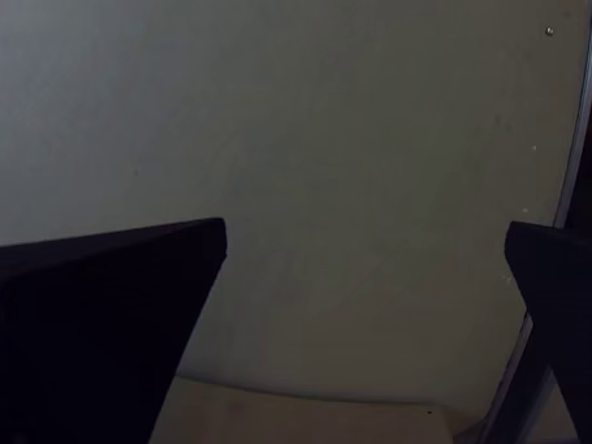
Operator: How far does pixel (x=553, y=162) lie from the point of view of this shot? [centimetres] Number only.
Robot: 54
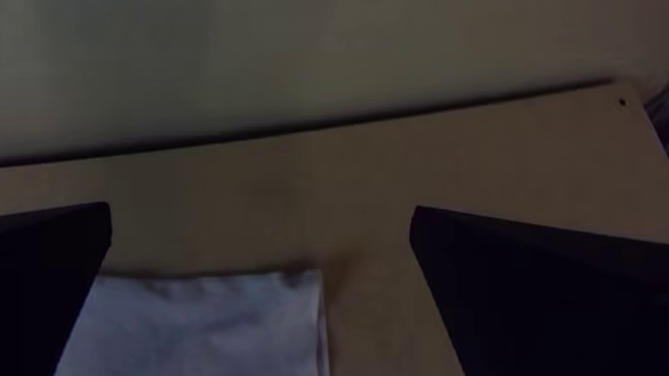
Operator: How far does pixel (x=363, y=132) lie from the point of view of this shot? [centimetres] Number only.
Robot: 32
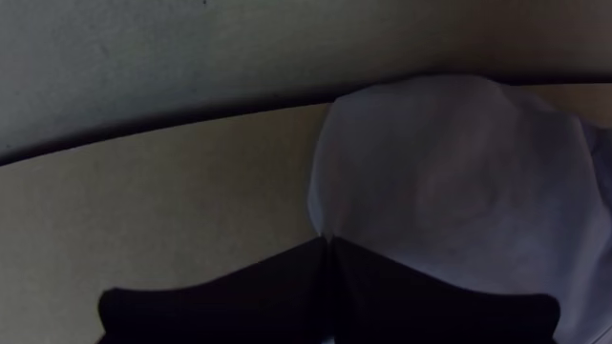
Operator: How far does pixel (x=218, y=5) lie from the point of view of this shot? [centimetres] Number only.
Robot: 11
